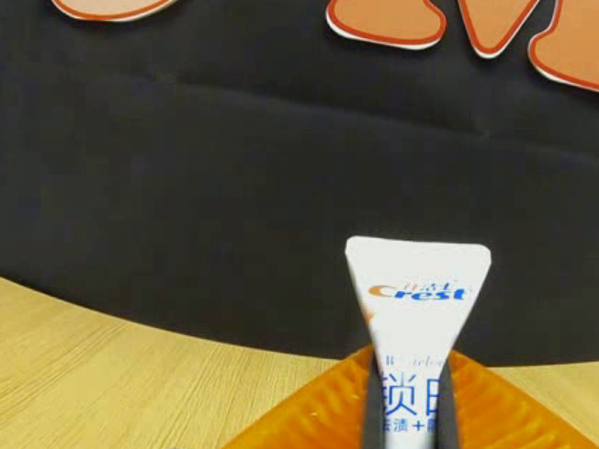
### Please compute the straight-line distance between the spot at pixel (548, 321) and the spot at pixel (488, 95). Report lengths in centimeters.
Approximately 33.7 centimetres.

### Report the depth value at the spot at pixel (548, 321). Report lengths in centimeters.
It's roughly 50.4 centimetres from the lens.

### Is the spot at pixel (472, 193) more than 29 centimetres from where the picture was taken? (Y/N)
Y

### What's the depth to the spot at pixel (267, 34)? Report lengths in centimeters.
45.9 centimetres from the camera.

